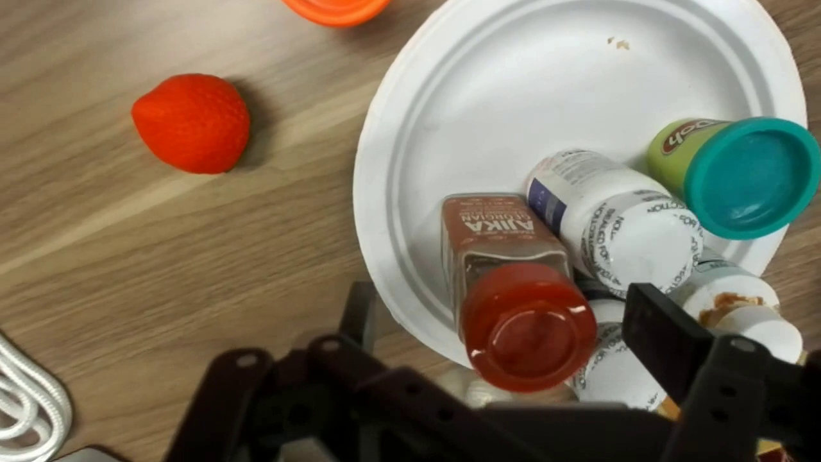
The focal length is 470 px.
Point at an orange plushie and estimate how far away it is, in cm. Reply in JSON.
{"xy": [192, 126], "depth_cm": 19.3}
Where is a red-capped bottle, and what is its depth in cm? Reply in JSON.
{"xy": [517, 289], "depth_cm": 14.8}
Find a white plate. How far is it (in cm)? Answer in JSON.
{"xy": [551, 89], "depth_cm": 22.8}
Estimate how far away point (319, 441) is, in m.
0.114
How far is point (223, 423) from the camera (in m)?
0.088
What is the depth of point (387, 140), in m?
0.216
